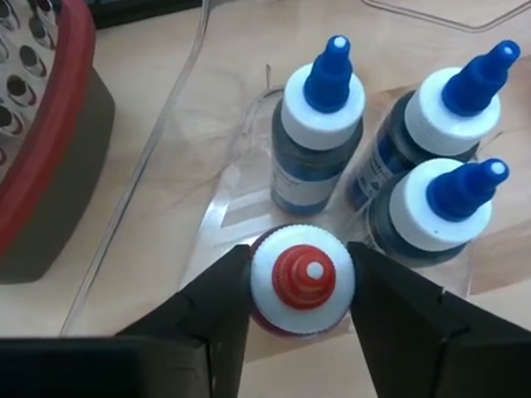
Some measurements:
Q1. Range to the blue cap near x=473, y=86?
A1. The blue cap near x=473, y=86 sits 11 centimeters from the camera.

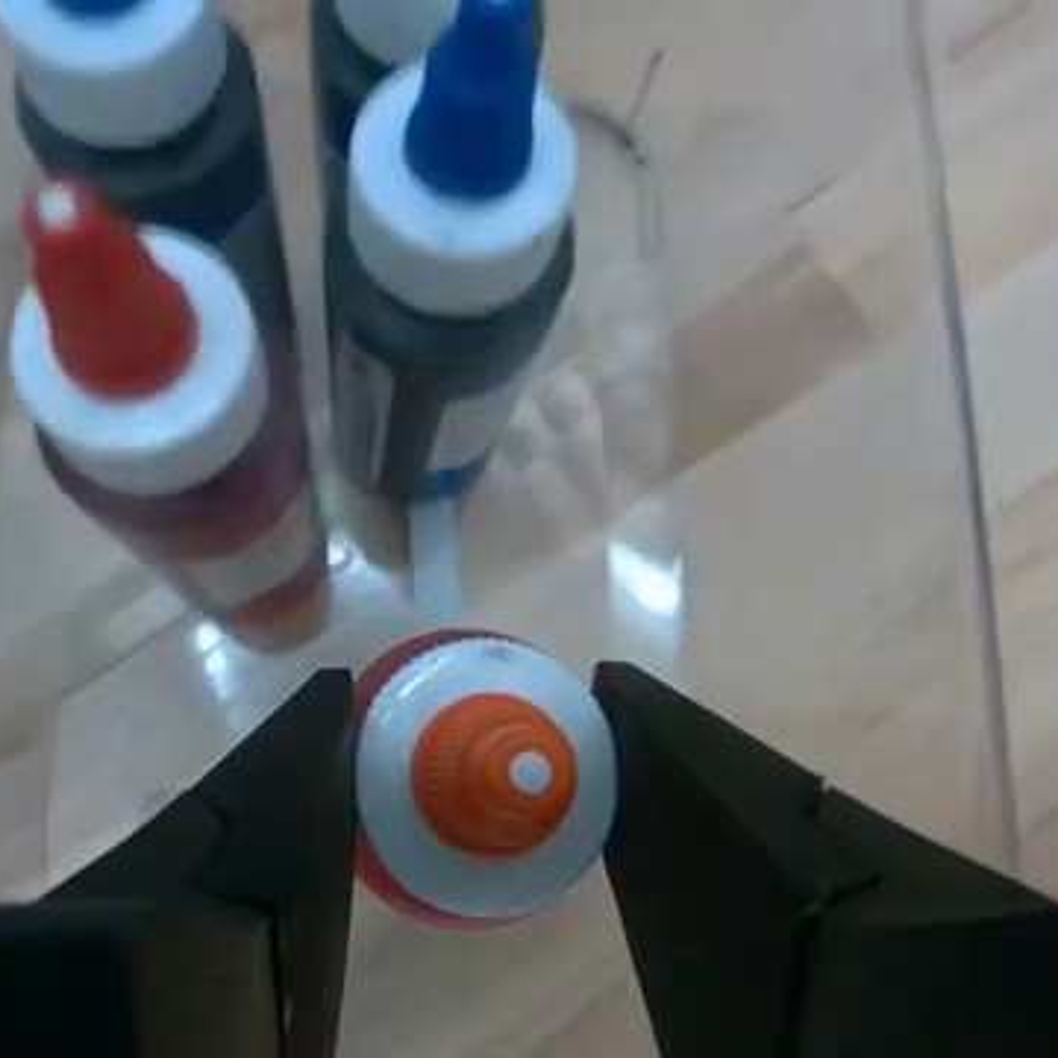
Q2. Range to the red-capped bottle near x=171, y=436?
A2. The red-capped bottle near x=171, y=436 sits 10 centimeters from the camera.

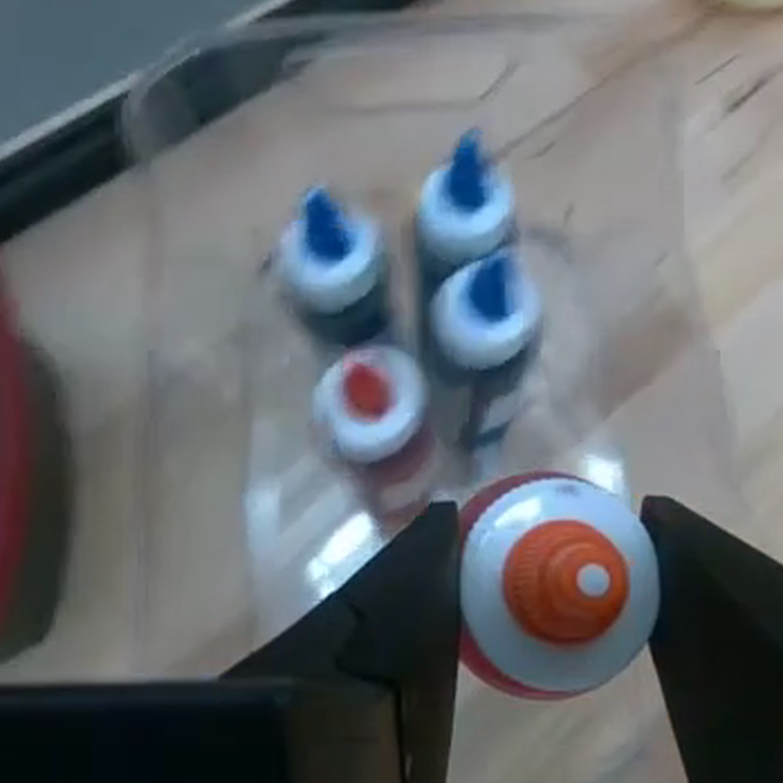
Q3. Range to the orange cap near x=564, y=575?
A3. The orange cap near x=564, y=575 sits 9 centimeters from the camera.

